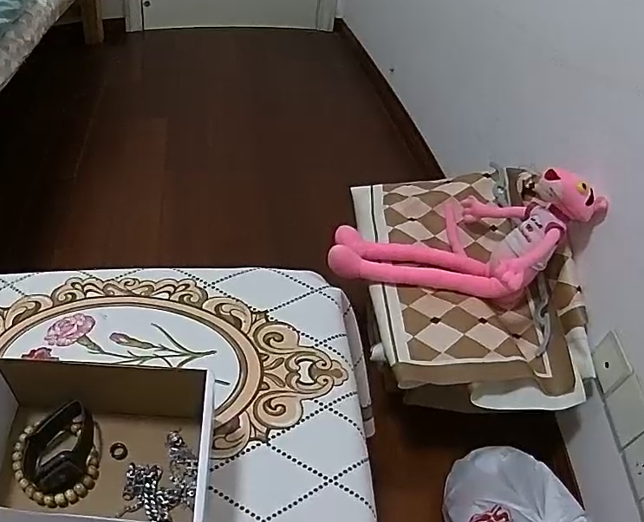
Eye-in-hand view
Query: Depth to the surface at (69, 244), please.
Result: Around 1.18 m
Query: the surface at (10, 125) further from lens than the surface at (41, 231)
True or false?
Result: True
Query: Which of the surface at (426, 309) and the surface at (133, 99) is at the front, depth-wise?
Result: The surface at (426, 309)
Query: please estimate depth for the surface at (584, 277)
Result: Around 0.86 m
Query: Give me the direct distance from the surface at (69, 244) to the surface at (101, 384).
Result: Around 0.92 m
